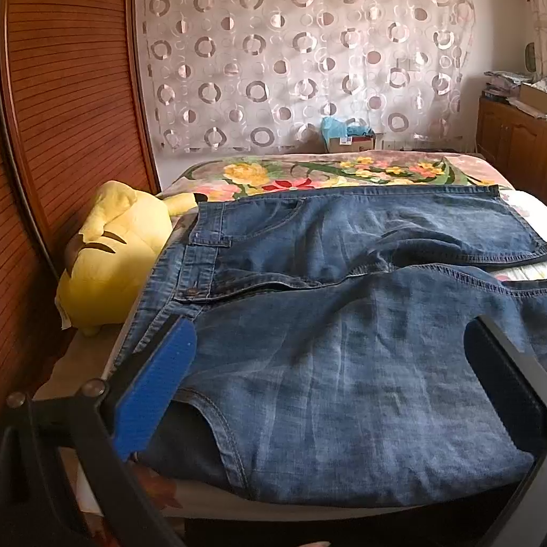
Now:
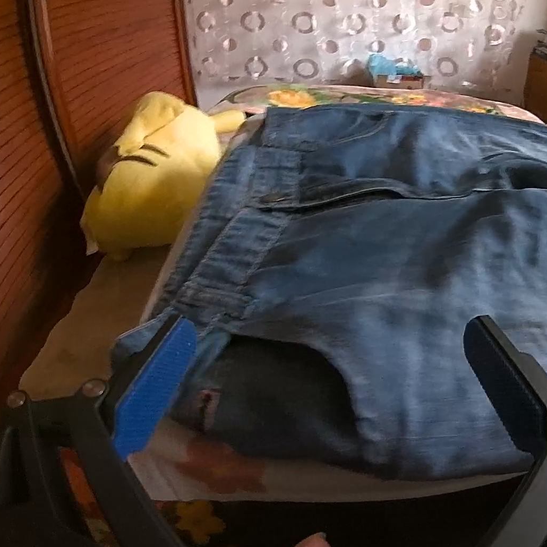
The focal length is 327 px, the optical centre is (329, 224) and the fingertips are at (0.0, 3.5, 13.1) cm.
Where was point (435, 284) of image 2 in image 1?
[295, 362]
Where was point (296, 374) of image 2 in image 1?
[189, 423]
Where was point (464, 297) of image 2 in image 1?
[318, 371]
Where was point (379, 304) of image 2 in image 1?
[244, 378]
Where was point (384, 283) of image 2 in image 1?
[261, 361]
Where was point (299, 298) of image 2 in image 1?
[200, 372]
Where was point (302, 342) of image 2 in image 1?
[190, 403]
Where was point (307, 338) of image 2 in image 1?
[192, 400]
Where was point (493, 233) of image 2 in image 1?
[355, 315]
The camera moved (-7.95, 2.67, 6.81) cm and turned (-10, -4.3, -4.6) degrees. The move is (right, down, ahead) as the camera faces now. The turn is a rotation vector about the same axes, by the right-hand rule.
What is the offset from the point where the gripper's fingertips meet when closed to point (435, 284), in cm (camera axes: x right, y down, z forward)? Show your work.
In image 1: (295, 362)
Lens distortion: too large to triangulate
Depth by eye: about 19.2 cm
Right of the camera: about 6.6 cm
Down from the camera: about 3.7 cm
Offset = (right, down, depth) - fingertips = (6.6, 3.7, 19.2) - (0.0, 3.5, 13.1) = (6.6, 0.2, 6.1) cm
Between the fingers? no
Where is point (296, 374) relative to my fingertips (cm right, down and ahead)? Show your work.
In image 1: (189, 423)
Lens distortion: too large to triangulate
Depth by eye: about 14.9 cm
Right of the camera: about -1.6 cm
Down from the camera: about 7.4 cm
Offset = (right, down, depth) - fingertips = (-1.6, 7.4, 14.9) - (0.0, 3.5, 13.1) = (-1.6, 3.9, 1.8) cm
Between the fingers? no
